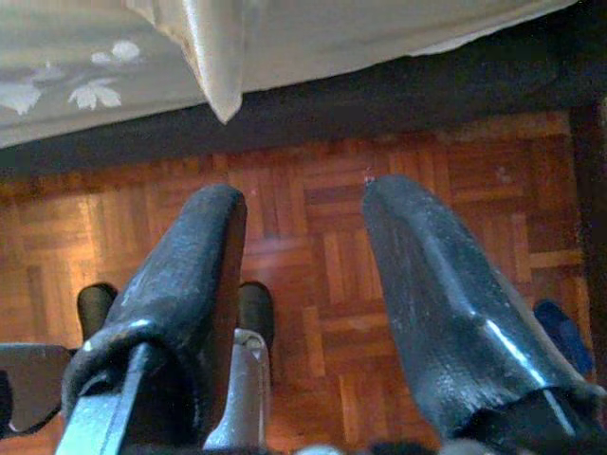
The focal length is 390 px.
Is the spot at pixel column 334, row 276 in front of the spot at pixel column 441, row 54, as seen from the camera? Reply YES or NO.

NO.

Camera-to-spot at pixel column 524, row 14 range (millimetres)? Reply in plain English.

I'd estimate 352 millimeters.

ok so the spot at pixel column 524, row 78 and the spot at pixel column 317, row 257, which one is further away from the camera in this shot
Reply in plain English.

Farther: the spot at pixel column 317, row 257

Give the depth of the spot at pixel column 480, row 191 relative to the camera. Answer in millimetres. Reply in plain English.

Somewhere near 696 millimeters.

